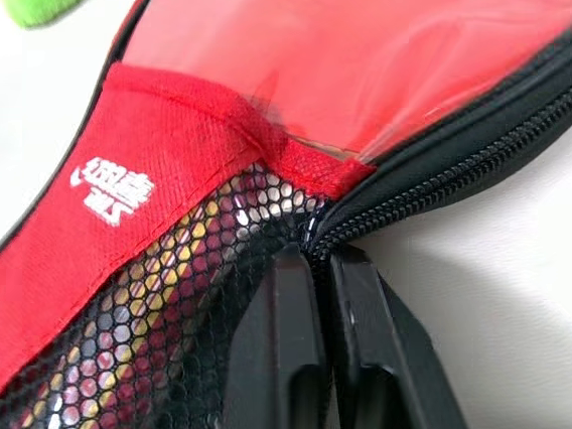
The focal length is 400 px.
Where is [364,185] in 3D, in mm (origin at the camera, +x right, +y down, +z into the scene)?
(16, -6, 84)

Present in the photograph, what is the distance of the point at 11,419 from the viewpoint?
0.102m

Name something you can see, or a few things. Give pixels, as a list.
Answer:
- paddle (381, 49)
- mesh pocket (150, 312)

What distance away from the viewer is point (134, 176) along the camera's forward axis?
0.370ft

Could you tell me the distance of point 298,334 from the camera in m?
0.064

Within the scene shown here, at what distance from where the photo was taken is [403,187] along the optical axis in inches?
3.26

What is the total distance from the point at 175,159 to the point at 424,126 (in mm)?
65

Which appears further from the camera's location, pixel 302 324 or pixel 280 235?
pixel 280 235

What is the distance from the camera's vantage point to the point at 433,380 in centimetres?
6.0

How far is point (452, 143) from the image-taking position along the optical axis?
8.1 centimetres

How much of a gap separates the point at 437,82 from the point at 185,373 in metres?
0.088

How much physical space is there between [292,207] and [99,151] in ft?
0.223

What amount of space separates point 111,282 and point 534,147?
0.106 meters

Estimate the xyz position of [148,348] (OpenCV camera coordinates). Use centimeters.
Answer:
(-3.4, 3.3, 9.5)

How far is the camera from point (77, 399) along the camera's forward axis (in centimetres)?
9.6

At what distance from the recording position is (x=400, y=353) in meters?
0.062

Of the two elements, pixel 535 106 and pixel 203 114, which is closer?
pixel 535 106

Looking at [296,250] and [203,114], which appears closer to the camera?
[296,250]
